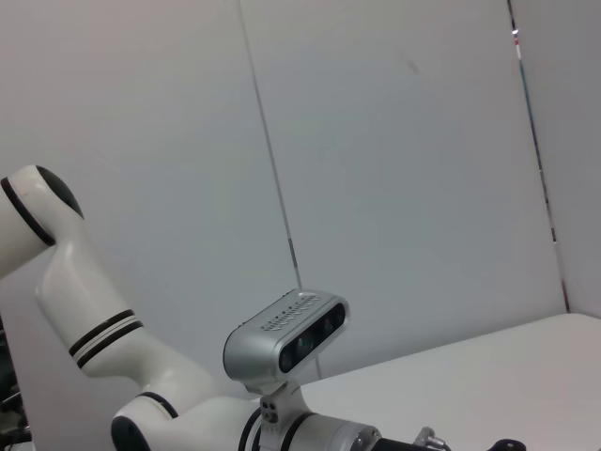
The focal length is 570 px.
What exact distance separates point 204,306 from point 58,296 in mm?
394

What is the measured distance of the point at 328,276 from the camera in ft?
2.853

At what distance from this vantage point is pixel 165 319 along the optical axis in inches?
33.19

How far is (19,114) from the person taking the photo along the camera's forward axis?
79.2cm

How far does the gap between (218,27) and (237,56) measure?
0.048 meters

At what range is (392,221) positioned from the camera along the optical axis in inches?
34.57

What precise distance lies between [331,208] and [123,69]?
1.175 feet

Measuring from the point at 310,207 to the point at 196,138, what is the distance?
195 mm

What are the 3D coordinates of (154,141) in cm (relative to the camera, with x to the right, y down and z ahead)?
(-21.9, -12.3, 82.1)

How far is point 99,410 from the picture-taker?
32.23 inches

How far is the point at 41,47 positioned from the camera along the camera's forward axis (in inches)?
31.14

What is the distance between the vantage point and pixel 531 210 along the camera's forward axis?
2.942 feet

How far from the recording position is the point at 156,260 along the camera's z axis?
2.736ft

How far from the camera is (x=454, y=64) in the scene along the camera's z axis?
87.1 centimetres

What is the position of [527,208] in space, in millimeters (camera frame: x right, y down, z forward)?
(345, -29, 896)

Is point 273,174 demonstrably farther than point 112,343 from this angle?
Yes

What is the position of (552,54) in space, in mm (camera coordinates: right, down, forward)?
(343, -240, 802)

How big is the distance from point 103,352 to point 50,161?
449 mm

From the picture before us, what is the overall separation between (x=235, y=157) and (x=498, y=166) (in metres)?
0.406

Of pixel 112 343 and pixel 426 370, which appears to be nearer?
pixel 112 343
